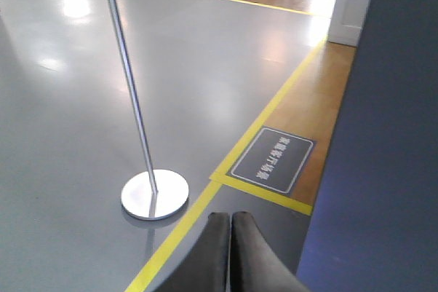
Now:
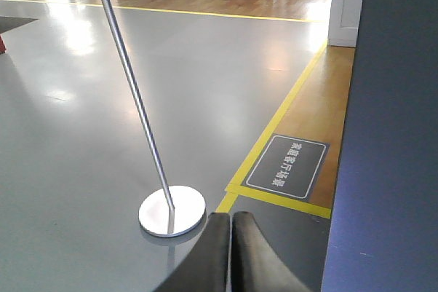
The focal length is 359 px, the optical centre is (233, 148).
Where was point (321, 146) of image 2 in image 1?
[309, 143]
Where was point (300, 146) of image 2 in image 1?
[287, 140]
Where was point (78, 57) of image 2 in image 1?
[73, 26]
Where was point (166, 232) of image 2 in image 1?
[147, 215]
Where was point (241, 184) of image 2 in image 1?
[226, 174]
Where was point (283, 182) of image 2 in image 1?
[267, 175]
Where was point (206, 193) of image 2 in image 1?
[190, 179]
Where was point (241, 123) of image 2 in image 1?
[232, 112]
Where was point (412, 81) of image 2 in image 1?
[401, 101]
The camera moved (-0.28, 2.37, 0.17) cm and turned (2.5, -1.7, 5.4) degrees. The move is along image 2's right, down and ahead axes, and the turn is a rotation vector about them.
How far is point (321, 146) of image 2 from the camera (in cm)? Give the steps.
In image 1: (309, 143)
Lens distortion: small
Corrected for the turn = (309, 143) rotated by (-2.5, 1.7, -5.4) degrees = (320, 151)
Shift in y = 151 - 146 = 5 px, too small to triangulate
Depth by eye ≈ 183.1 cm
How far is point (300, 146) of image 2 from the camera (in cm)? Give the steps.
In image 1: (287, 140)
Lens distortion: small
Corrected for the turn = (287, 140) rotated by (-2.5, 1.7, -5.4) degrees = (298, 150)
Shift in y = 150 - 146 = 4 px, too small to triangulate
Depth by eye ≈ 185.1 cm
